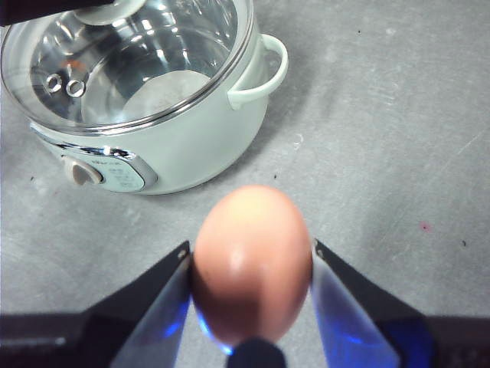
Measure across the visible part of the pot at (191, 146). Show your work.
Actual size ≈ 24.1 cm
Opposite edges: (11, 97), (269, 97)
Apparent size = 269 − 11 = 258 px
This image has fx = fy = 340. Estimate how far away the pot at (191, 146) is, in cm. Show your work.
Depth = focal length × actual size / apparent size = 340 × 24.1 / 258 = 31.8 cm
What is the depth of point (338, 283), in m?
0.10
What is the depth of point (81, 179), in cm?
31.8
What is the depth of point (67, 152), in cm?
29.8
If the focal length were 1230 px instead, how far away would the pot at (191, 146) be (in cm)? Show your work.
Depth = focal length × actual size / apparent size = 1230 × 24.1 / 258 = 114.9 cm
